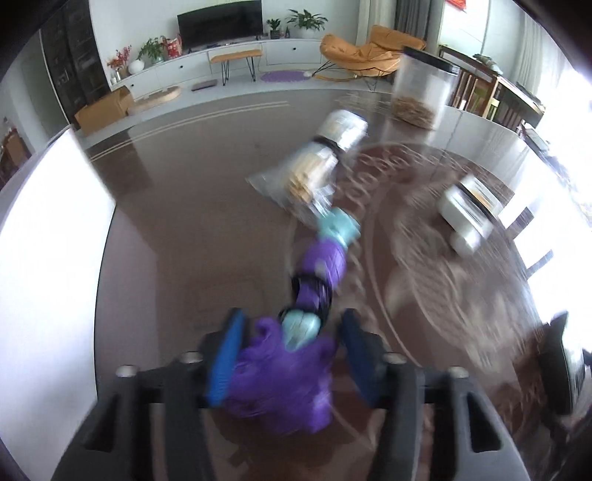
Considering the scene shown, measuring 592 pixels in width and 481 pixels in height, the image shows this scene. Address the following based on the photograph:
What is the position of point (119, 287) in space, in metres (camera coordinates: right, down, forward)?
(-0.130, 0.023, 0.137)

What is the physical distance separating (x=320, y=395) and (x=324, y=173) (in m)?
0.146

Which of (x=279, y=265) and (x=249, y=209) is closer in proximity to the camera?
(x=279, y=265)

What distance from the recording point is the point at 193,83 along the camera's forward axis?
1769 millimetres

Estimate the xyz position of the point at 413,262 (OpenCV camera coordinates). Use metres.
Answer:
(0.087, 0.004, 0.145)

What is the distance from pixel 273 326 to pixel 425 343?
0.097m

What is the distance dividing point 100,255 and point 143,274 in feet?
0.200

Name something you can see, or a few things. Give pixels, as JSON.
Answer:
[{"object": "white panel", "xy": [55, 259]}]

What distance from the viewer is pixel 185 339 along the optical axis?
0.397ft

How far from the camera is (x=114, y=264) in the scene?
0.147m

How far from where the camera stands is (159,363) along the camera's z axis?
0.369 ft

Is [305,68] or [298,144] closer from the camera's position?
[298,144]

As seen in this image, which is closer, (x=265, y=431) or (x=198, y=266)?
(x=265, y=431)

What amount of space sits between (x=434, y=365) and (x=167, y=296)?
179 millimetres

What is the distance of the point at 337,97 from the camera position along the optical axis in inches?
11.59

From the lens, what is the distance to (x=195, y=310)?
0.131 meters

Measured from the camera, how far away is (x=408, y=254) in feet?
0.488

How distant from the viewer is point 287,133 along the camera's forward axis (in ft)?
0.747
